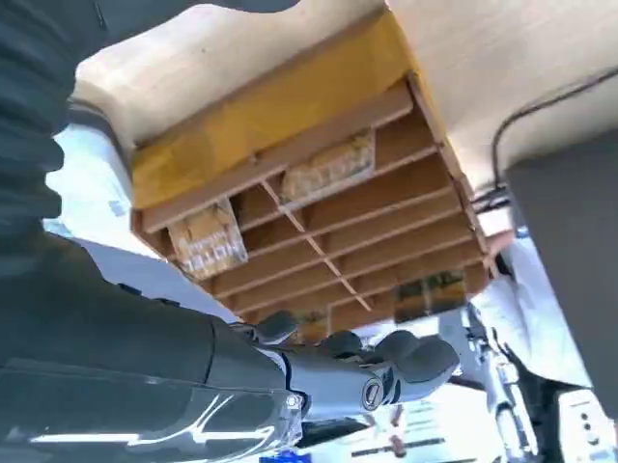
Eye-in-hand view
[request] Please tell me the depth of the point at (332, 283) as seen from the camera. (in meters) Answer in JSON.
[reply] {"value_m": 0.32}
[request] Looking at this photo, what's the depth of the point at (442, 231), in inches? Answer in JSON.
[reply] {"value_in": 11}
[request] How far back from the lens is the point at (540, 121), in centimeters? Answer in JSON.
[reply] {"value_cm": 36}
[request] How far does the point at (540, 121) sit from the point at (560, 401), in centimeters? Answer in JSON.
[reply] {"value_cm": 183}
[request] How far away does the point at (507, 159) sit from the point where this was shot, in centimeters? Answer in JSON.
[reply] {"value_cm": 41}
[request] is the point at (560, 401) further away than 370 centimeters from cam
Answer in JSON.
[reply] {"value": false}
